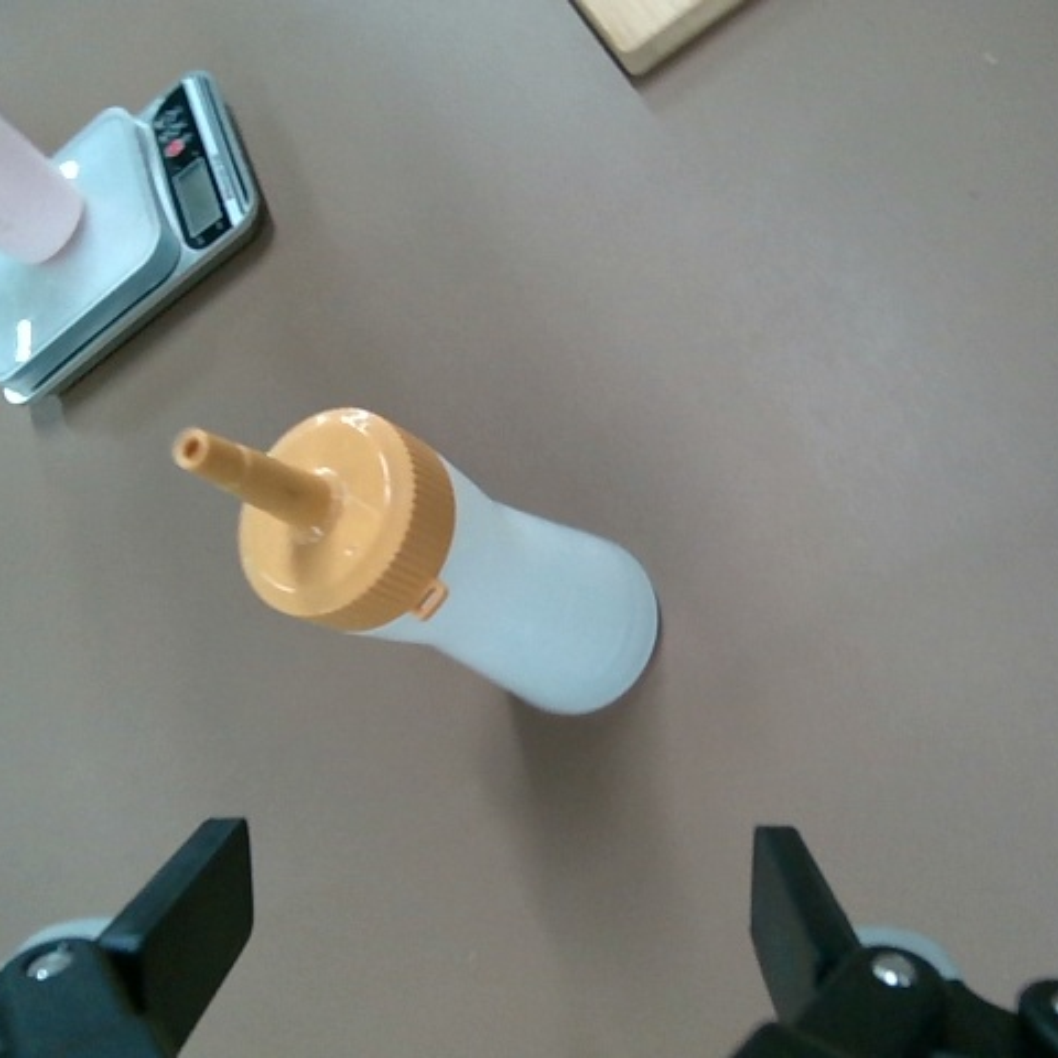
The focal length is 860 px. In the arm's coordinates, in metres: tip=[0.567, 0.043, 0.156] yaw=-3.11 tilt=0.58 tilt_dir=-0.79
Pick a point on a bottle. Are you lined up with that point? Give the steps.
Bottle: pixel (366, 538)
Where the gripper would land: (714, 816)
Offset right in the picture ≈ -0.034 m
Offset up in the picture ≈ 0.065 m
Picture right, in the arm's axes = (cos(yaw), sin(yaw)) = (cos(-3.11), sin(-3.11)) = (-1.000, -0.032)
Picture up, in the arm's axes = (-sin(yaw), cos(yaw)) = (0.032, -1.000)
Move = offset right × picture right + offset up × picture up = -0.034 × (-1.000, -0.032) + 0.065 × (0.032, -1.000) = (0.036, -0.064) m
Target = tip + move = (0.567, 0.043) + (0.036, -0.064) = (0.603, -0.021) m
Length of the move = √(0.036² + (-0.064)²) = 0.073 m
Lined up (within 0.02 m)? 0.073 ≥ 0.02, so no
